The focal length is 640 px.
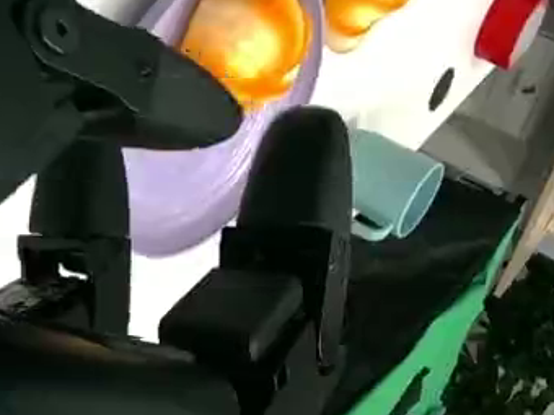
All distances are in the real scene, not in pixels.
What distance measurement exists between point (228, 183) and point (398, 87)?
0.943 ft

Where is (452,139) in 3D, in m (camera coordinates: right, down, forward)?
(0.587, -0.229, 2.189)

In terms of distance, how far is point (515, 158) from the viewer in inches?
82.04

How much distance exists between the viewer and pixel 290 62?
365mm

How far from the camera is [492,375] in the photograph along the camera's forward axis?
4.197 metres

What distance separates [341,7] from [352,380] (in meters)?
0.634

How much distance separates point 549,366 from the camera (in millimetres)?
4093

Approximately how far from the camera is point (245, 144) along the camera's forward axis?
17.78 inches

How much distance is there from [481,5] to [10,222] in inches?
24.43

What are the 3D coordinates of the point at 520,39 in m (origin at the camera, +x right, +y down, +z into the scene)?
(0.292, -0.202, 0.789)

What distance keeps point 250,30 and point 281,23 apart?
0.020 m

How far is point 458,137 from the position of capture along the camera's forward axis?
2.172 m

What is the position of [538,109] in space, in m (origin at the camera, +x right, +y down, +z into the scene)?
(0.798, -0.298, 1.999)

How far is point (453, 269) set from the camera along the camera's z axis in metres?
1.085

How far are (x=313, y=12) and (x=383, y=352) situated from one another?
26.63 inches

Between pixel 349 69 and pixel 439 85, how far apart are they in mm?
260

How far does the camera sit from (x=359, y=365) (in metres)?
0.958

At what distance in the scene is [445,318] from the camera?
42.39 inches
